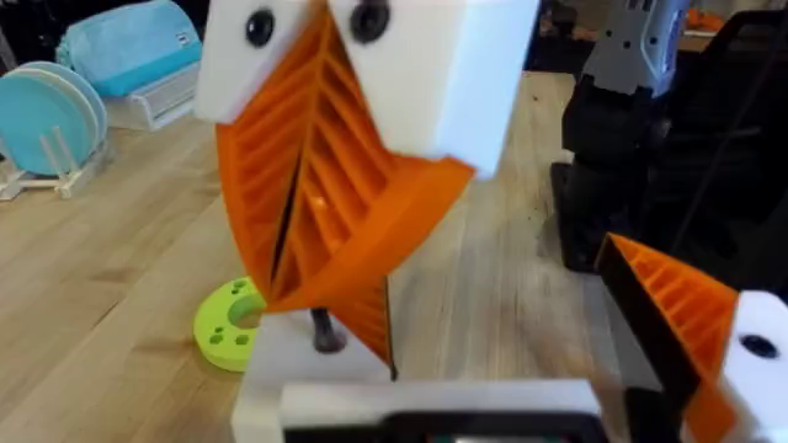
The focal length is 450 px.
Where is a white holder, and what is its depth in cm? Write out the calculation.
Pixel: (67, 182)
Endpoints: (54, 127), (57, 192)
Size in pixels = sqrt((57 - 54)**2 + (192 - 127)**2) = 65 px
True size ~ 7.4 cm
Depth = focal length * true size / size in pixels = 450 * 7.4 / 65 = 51.2 cm
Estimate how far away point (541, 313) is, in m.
0.379
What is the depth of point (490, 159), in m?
0.114
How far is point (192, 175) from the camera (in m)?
0.557
